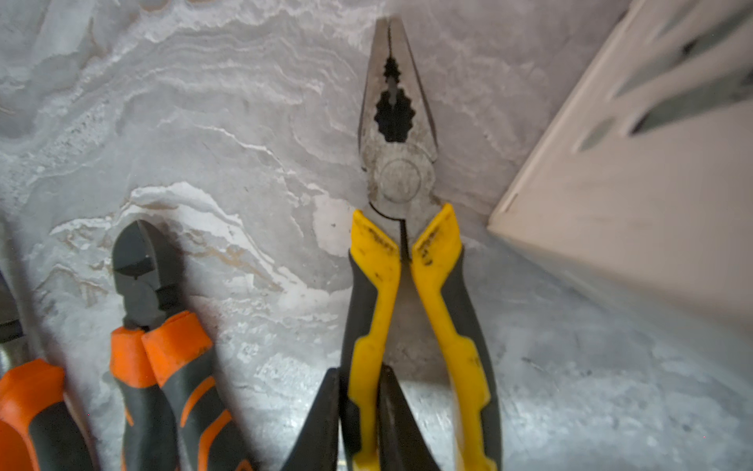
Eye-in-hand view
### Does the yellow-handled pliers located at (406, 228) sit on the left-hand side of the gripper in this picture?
nope

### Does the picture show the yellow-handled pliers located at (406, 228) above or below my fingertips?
above

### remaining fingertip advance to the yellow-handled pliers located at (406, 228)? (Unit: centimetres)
1.1

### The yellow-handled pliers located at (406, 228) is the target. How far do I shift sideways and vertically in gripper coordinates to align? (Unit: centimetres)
right: 1.3 / up: 5.2

